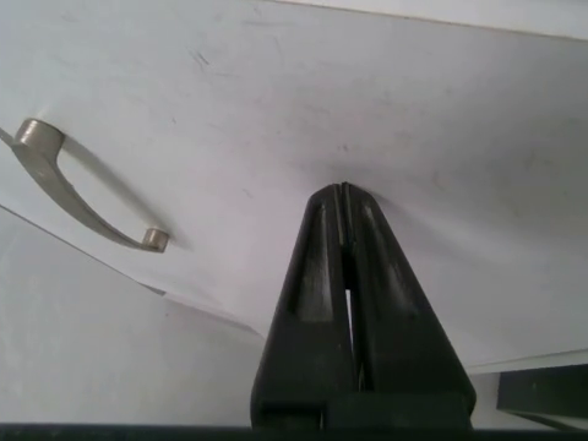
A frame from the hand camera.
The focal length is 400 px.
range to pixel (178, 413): 30.7 inches
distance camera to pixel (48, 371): 33.0 inches
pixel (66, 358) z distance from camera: 33.3 inches
